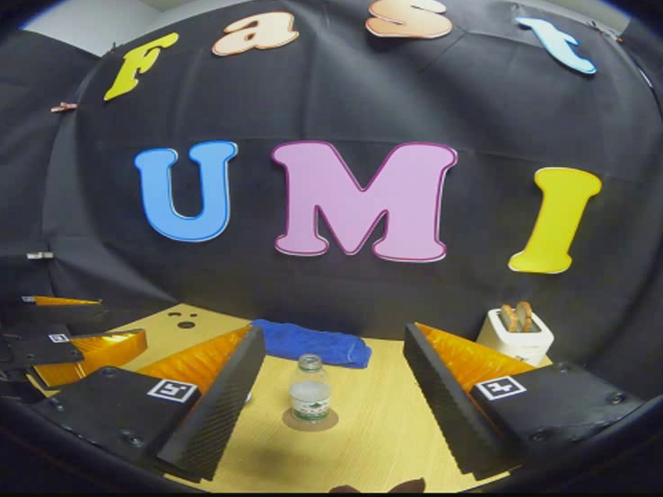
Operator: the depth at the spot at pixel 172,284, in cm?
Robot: I'd estimate 78.3 cm.
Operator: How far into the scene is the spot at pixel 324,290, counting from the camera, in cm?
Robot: It's 70.3 cm away.
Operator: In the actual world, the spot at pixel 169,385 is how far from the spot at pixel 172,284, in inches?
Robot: Best guess: 32.7 in.
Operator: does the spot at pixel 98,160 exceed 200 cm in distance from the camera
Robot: No.
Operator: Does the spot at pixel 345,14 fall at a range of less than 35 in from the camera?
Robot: Yes.
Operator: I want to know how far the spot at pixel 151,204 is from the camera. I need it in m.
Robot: That's 0.681 m.
